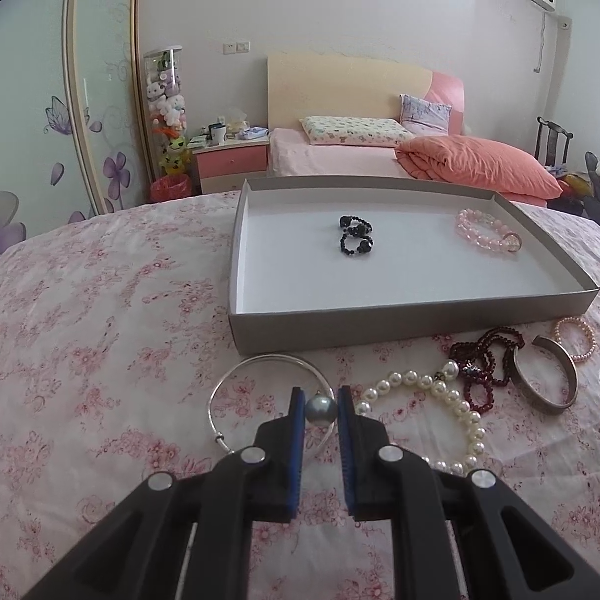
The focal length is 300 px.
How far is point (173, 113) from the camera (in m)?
1.389
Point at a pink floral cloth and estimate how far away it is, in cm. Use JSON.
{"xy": [76, 371], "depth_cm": 16.0}
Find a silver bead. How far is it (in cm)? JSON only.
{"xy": [321, 409], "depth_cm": 12.3}
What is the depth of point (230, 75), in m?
1.439
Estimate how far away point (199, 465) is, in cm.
13.2
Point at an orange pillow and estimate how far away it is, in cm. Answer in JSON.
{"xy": [471, 161], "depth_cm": 97.5}
